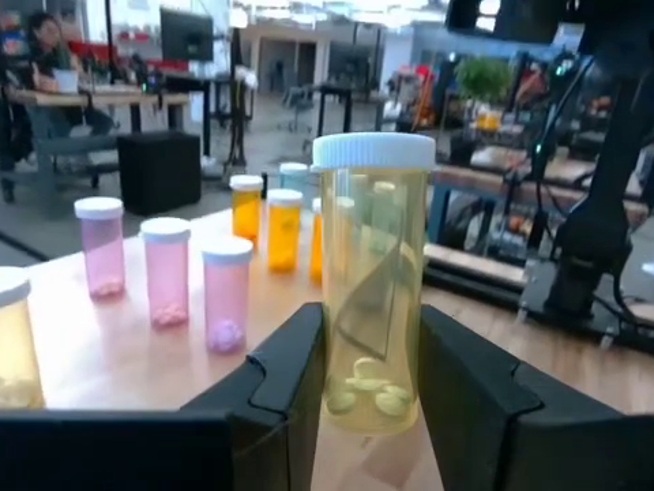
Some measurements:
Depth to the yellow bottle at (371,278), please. 93 mm
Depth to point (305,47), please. 5055 mm
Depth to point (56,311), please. 268 mm
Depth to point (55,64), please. 3074 mm
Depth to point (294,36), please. 5001 mm
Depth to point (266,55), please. 5101 mm
